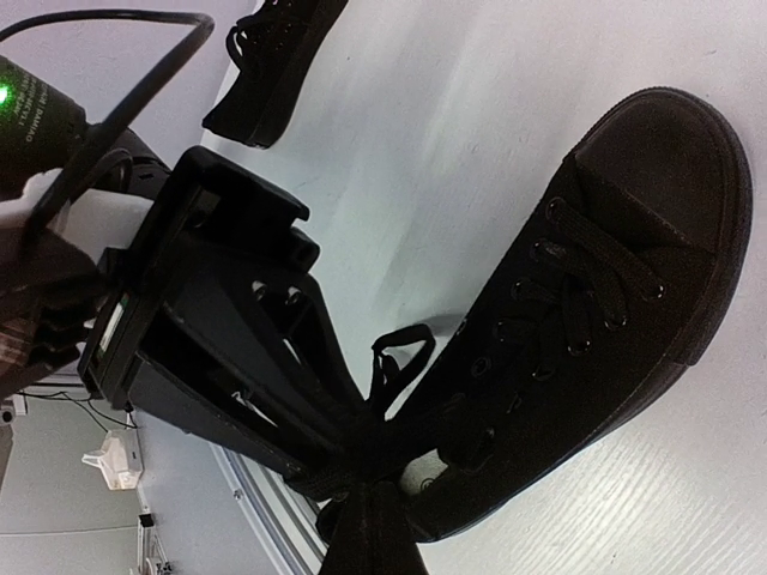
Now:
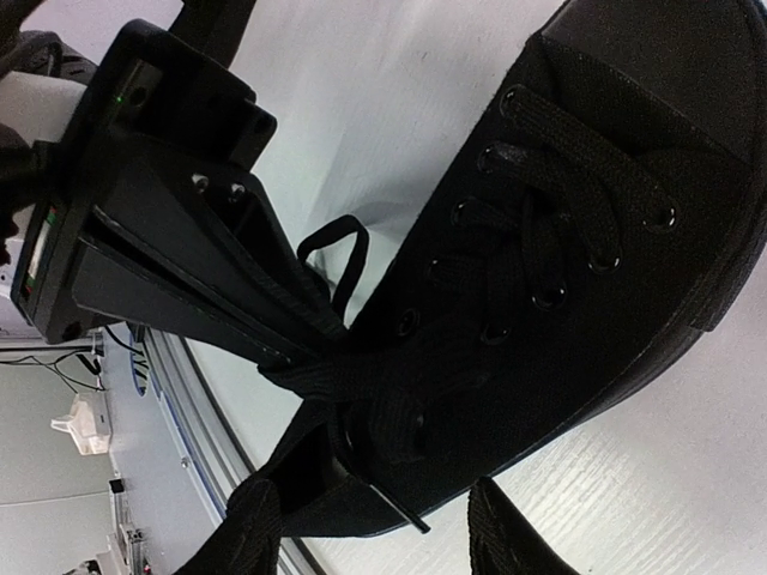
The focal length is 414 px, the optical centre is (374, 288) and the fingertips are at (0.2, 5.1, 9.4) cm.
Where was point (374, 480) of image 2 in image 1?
[446, 487]
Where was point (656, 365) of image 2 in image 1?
[654, 391]
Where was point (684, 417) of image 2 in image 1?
[679, 429]
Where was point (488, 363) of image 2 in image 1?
[537, 394]
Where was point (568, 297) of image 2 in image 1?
[592, 347]
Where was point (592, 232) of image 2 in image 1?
[608, 303]
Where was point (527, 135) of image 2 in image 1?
[566, 238]
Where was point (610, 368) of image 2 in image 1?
[621, 394]
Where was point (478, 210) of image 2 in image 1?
[531, 288]
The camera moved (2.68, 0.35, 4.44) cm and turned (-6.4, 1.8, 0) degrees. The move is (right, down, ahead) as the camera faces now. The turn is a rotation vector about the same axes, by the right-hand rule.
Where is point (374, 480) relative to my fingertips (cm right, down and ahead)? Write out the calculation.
In image 1: (446, 487)
Lens distortion: too large to triangulate
Estimated depth ≈ 11.5 cm
Right of the camera ≈ 0.0 cm
Down from the camera ≈ 5.8 cm
From the fingertips = (right, down, depth) - fingertips = (0.0, 5.8, 11.5) - (0.2, 5.1, 9.4) = (-0.2, 0.7, 2.1) cm
Between the fingers? no
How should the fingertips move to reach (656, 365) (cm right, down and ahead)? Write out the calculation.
In image 1: (654, 391)
Lens distortion: too large to triangulate
Estimated depth ≈ 8.8 cm
Right of the camera ≈ 7.2 cm
Down from the camera ≈ 2.0 cm
From the fingertips = (right, down, depth) - fingertips = (7.2, 2.0, 8.8) - (0.2, 5.1, 9.4) = (7.0, -3.1, -0.6) cm
Between the fingers? no
